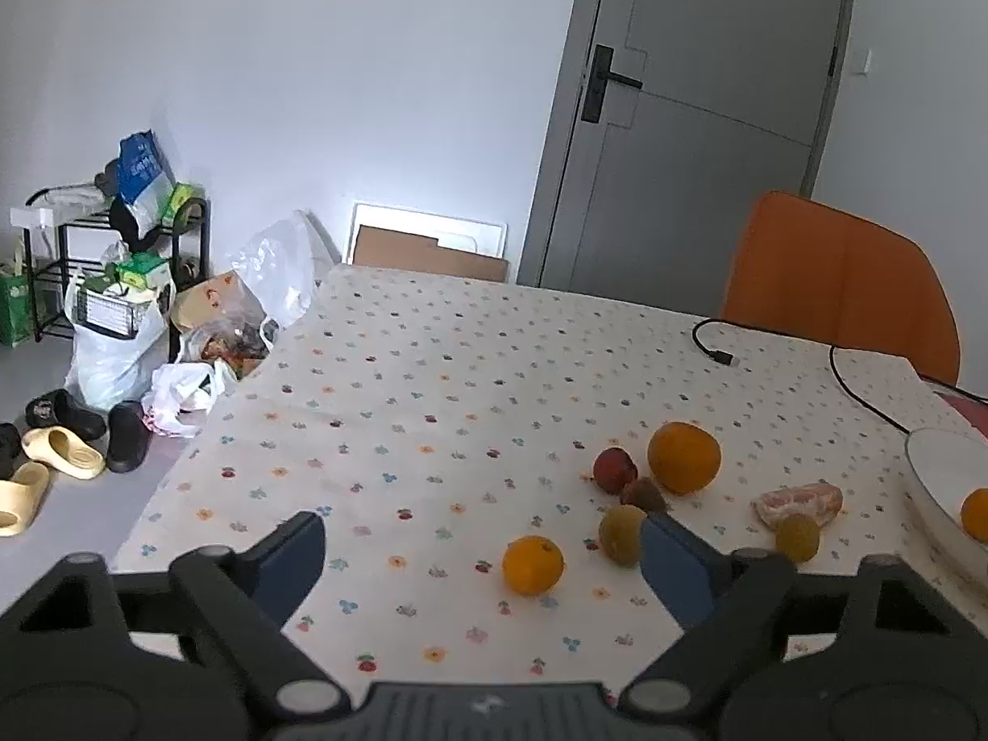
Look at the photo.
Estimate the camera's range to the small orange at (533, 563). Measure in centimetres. 23.4 centimetres
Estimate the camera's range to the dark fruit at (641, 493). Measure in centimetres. 28.8 centimetres
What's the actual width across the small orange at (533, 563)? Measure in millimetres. 25 millimetres
